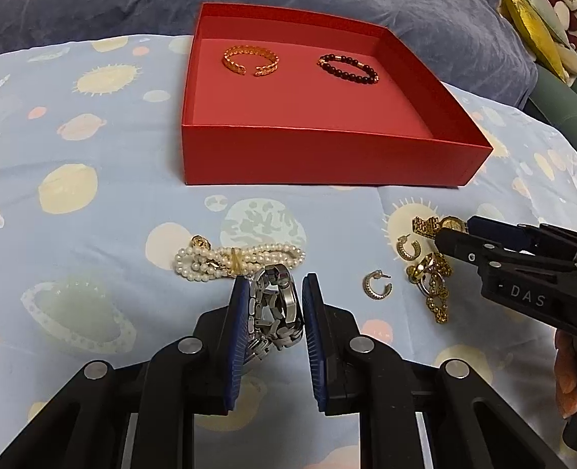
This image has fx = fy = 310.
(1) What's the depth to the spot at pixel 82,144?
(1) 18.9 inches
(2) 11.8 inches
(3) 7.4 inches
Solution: 3
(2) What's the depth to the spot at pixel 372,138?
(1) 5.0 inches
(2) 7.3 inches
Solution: 2
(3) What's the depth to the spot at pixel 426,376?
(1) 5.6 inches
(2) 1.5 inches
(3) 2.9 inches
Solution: 3
